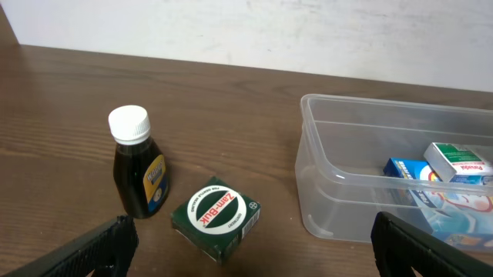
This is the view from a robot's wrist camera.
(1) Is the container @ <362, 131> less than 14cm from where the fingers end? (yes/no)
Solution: No.
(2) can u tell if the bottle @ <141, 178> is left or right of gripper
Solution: Left.
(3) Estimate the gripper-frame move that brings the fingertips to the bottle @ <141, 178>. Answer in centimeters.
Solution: Left 9.4cm, then down 5.6cm, then forward 11.2cm.
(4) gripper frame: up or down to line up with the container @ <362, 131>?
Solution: Down.
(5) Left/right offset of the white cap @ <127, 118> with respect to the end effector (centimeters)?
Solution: Left 9.7cm.
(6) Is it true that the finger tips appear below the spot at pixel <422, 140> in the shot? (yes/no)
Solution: Yes.
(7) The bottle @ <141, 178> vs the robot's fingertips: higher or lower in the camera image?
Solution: Higher.
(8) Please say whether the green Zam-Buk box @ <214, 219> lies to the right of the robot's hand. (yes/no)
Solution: No.
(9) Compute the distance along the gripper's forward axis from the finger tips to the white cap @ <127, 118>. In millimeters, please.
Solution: 116mm.
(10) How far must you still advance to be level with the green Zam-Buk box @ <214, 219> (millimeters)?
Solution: 103mm.
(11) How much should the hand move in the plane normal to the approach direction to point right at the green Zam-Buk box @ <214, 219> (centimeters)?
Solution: Left 3.1cm, then down 9.6cm.
